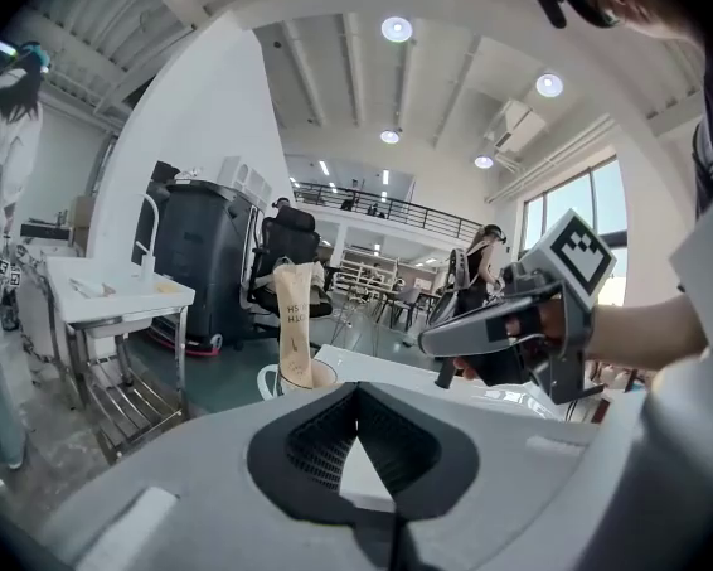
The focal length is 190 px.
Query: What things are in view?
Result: In view are a mug with a paper packet in it, a sink, a large dark bin, a black office chair, a gripper with a black-and-white marker, and some people.
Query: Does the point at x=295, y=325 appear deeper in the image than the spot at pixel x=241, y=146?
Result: No
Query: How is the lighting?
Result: The room is brightly lit by ceiling lights and daylight from large windows.
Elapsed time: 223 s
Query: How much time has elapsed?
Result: The elapsed time is 223 seconds.
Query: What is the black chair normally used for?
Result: It is normally used for sitting on.
